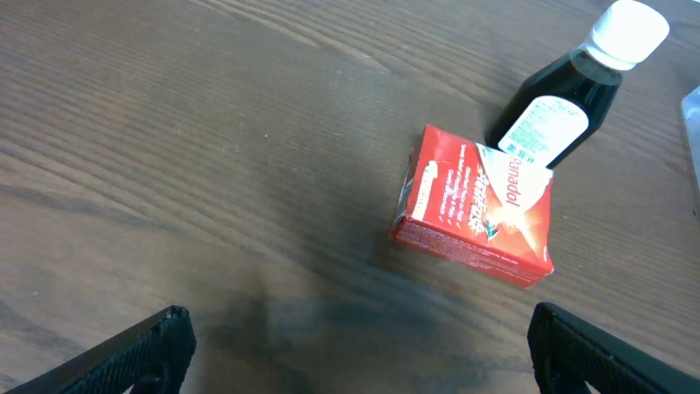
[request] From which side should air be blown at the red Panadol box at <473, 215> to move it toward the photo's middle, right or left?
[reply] Right.
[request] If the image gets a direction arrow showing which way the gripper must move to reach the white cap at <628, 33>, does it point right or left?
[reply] Right.
